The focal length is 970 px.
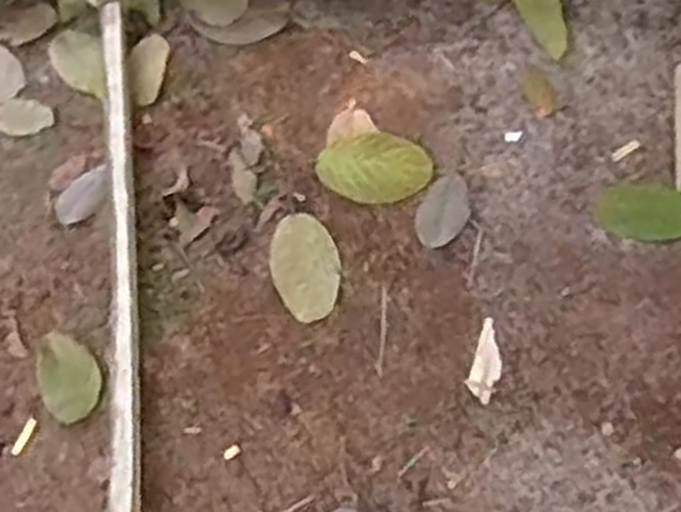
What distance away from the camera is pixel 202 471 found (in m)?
1.435

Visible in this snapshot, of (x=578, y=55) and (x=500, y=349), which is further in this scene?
(x=578, y=55)

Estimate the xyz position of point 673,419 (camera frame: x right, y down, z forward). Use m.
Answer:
(0.486, 0.238, 1.421)

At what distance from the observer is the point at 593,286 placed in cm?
149.7

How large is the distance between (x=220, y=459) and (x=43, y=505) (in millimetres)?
267

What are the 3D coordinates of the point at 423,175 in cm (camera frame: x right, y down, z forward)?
(13.6, -13.3, 158.6)

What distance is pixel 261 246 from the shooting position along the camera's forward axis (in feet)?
5.171

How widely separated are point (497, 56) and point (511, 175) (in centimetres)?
22.5

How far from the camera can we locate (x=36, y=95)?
171.6 cm

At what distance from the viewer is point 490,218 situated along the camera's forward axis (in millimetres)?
1555

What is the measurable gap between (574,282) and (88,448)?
2.554 ft

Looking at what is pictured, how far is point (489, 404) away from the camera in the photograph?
144.5cm

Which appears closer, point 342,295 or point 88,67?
point 342,295

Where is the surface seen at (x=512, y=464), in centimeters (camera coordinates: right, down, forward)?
(24.9, 30.2, 141.2)

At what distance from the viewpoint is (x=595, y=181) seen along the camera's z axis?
1.567m

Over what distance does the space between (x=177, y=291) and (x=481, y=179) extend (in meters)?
0.523

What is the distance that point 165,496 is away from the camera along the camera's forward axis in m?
1.426

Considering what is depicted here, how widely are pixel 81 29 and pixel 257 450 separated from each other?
0.831 m

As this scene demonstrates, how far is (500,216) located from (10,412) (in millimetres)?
824

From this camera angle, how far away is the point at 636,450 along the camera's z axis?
1408mm

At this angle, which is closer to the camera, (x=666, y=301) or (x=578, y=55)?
(x=666, y=301)
